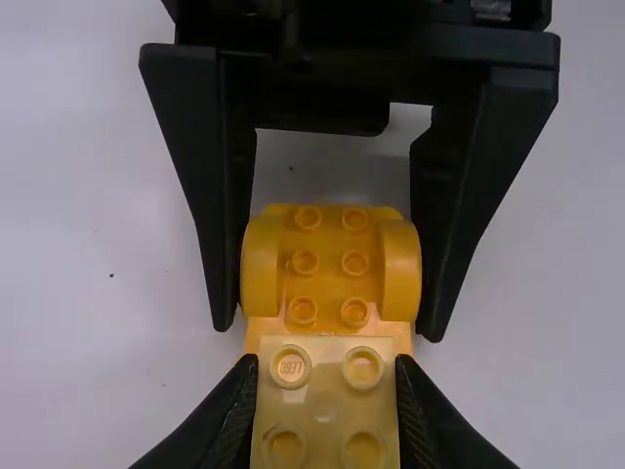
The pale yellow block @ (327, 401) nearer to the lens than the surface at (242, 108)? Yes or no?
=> yes
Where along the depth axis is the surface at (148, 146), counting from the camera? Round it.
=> 0.18m from the camera.
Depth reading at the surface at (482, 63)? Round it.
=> That's 0.09m.
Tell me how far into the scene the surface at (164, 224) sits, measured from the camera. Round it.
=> That's 0.16m.
